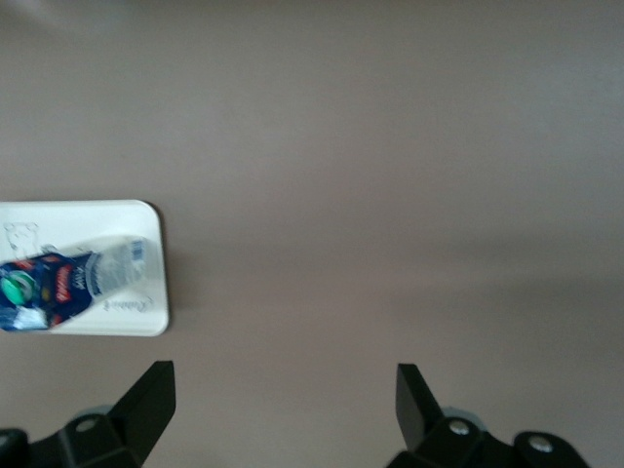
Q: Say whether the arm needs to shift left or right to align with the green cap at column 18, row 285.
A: For the green cap at column 18, row 285, it's left.
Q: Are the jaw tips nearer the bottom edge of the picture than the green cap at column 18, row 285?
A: Yes.
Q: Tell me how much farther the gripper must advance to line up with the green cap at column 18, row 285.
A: About 239 millimetres, forward only.
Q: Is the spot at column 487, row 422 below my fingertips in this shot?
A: Yes.
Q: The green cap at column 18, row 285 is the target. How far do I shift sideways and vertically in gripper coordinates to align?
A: Go 305 millimetres to the left and 21 millimetres down.
